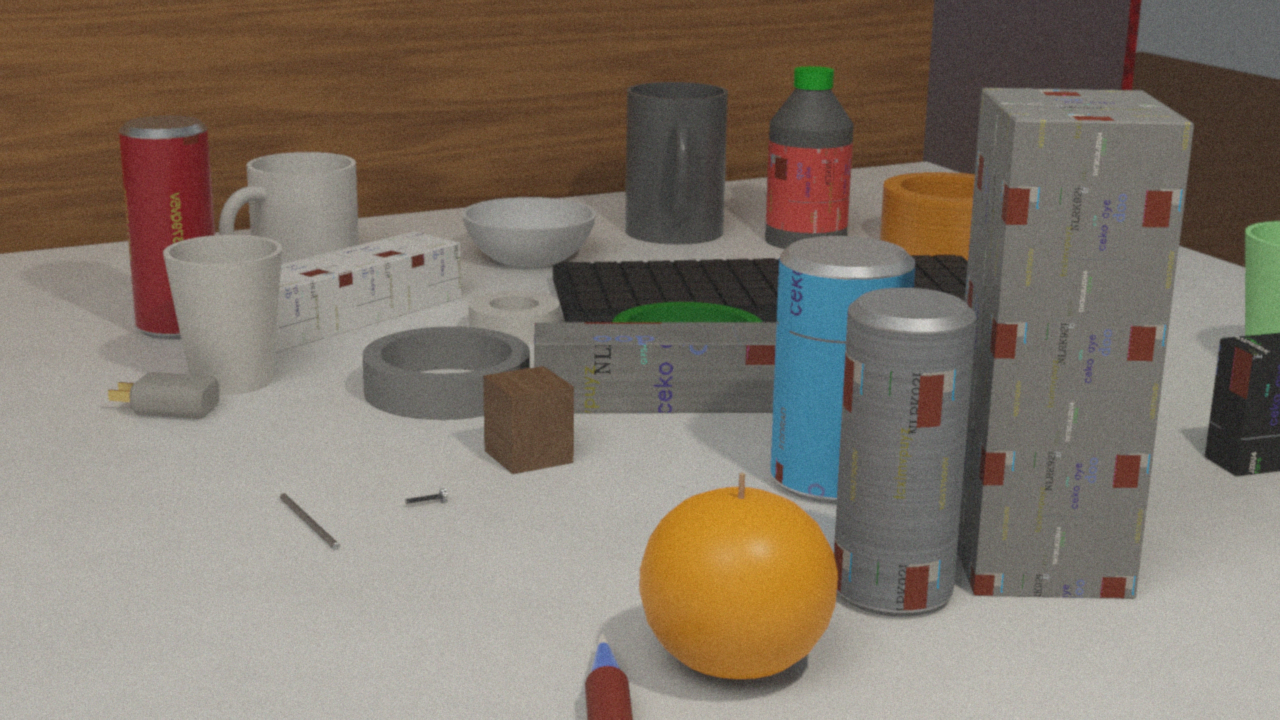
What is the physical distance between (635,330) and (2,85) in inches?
22.39

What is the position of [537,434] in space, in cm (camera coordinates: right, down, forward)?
(-5.3, 3.8, 87.1)

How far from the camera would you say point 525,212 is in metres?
1.292

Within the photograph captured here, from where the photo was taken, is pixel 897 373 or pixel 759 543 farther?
pixel 897 373

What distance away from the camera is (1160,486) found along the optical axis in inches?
34.21

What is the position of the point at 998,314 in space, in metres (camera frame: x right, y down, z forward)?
(0.149, -0.019, 0.705)

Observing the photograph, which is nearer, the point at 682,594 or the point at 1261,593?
the point at 682,594

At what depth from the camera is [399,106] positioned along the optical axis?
1381mm

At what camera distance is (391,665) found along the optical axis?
68.2cm

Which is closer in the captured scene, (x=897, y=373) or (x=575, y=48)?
(x=897, y=373)

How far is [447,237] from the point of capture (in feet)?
4.324

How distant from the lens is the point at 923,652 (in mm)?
699

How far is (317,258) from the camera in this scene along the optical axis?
1.107 meters

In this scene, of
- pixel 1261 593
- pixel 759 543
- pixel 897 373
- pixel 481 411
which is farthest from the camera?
pixel 481 411

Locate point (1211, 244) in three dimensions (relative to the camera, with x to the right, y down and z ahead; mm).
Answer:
(1352, -273, 4008)

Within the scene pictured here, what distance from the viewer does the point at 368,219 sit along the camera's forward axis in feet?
4.487

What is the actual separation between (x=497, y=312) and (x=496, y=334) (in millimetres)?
61

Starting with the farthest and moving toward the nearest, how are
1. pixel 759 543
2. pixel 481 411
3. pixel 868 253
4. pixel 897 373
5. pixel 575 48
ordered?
1. pixel 575 48
2. pixel 481 411
3. pixel 868 253
4. pixel 897 373
5. pixel 759 543

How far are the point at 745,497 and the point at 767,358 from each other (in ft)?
0.957

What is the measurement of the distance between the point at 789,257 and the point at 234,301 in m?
0.328

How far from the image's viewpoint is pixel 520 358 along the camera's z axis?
3.186 ft

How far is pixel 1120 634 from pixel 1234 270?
2.046 ft

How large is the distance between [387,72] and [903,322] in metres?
0.781
